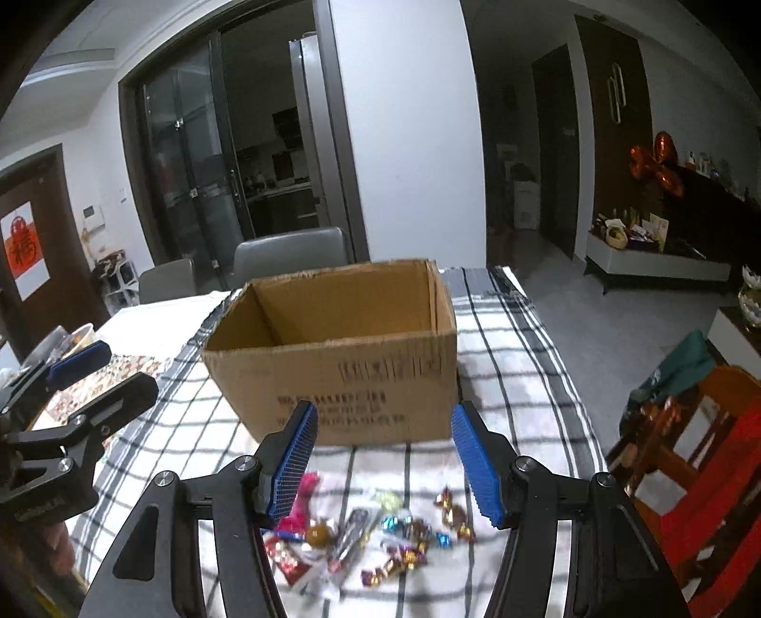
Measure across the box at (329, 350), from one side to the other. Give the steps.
True span ≈ 20.5 cm
Edges: (324, 269), (335, 445)
Apparent span = √((335 - 324)² + (445 - 269)²) = 176 px
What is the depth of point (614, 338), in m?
1.394
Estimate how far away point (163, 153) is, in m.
1.247
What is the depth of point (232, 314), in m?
0.304
